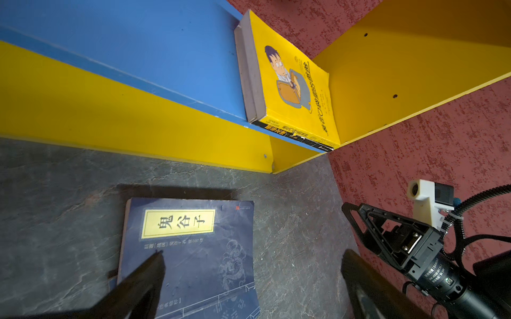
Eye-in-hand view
If a plan requires the outermost navy book located at [199, 230] to be right of the gripper in the camera view, is that requirement met?
no
Hand placement for shoving the yellow book located at [284, 83] toward the gripper: left or right side of it, from the camera's view?
right
If the yellow book located at [284, 83] were exchanged with the outermost navy book located at [199, 230], would the yellow book located at [284, 83] have to travel leftward in the camera's view?
yes
